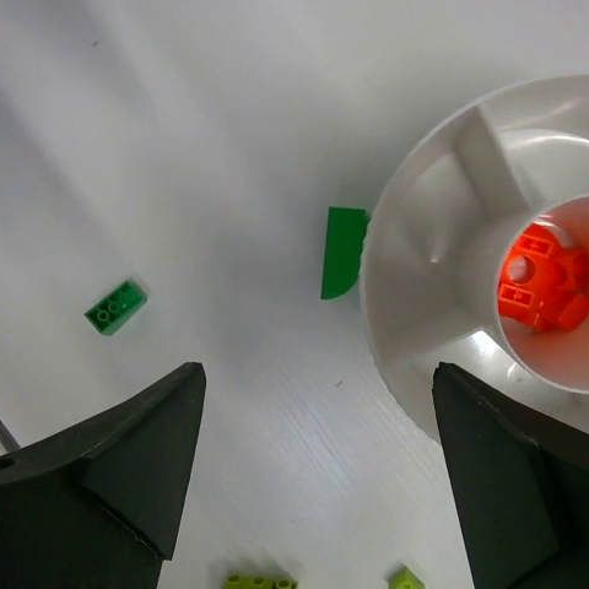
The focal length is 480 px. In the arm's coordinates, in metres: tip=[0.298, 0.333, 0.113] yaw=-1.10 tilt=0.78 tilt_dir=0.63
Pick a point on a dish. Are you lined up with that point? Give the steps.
Dish: at (398, 331)
Spot straight below the gripper: (355, 317)
Offset right in the picture ≈ 0.025 m
Offset up in the picture ≈ 0.005 m (measured in the arm's xy plane; from this camera angle, the point appears below the landing spot)
Picture right, in the arm's axes = (cos(yaw), sin(yaw)) = (cos(-1.10), sin(-1.10)) = (0.454, -0.891)
Picture up, in the arm's axes = (-sin(yaw), cos(yaw)) = (0.891, 0.454)
Move = offset right × picture right + offset up × picture up = 0.025 × (0.454, -0.891) + 0.005 × (0.891, 0.454) = (0.016, -0.020) m
Goal = tip + move = (0.298, 0.333) + (0.016, -0.020) = (0.314, 0.313) m
Distance to move = √(0.016² + (-0.020)²) = 0.026 m
Lined up (within 0.02 m)? 0.026 ≥ 0.02, so no
